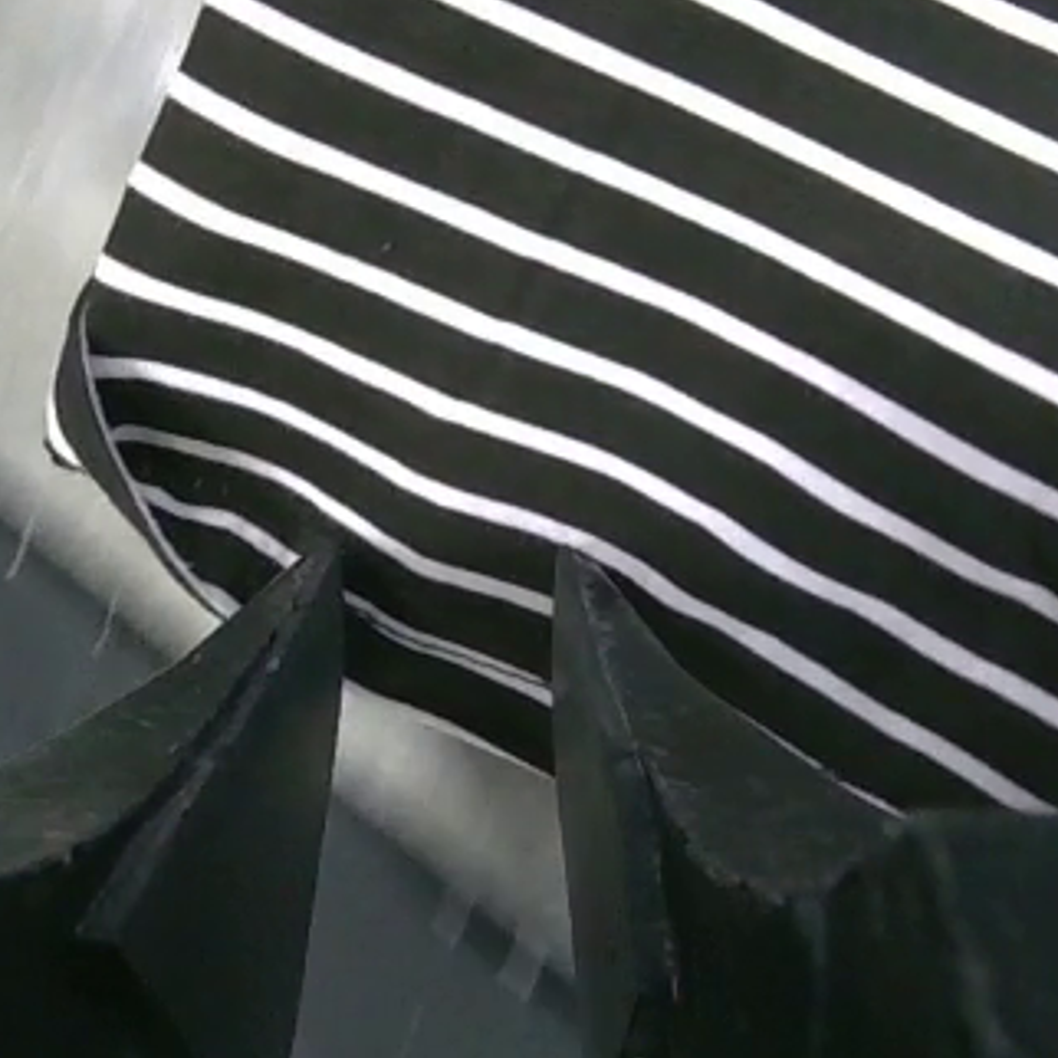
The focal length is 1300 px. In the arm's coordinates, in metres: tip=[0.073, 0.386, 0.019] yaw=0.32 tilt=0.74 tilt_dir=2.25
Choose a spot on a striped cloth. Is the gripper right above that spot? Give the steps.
Striped cloth: pixel (852, 146)
Going straight down, the gripper lands at: (449, 589)
Offset right in the image ≈ 0.043 m
Offset up in the image ≈ 0.050 m
Image right, in the arm's axes = (cos(yaw), sin(yaw)) = (cos(0.32), sin(0.32)) = (0.949, 0.315)
Image up, in the arm's axes = (-sin(yaw), cos(yaw)) = (-0.315, 0.949)
Move = offset right × image right + offset up × image up = 0.043 × (0.949, 0.315) + 0.050 × (-0.315, 0.949) = (0.025, 0.061) m
Target = tip + move = (0.073, 0.386) + (0.025, 0.061) = (0.098, 0.447) m
Length of the move = √(0.025² + 0.061²) = 0.066 m
Lined up (within 0.02 m)? 0.066 ≥ 0.02, so no
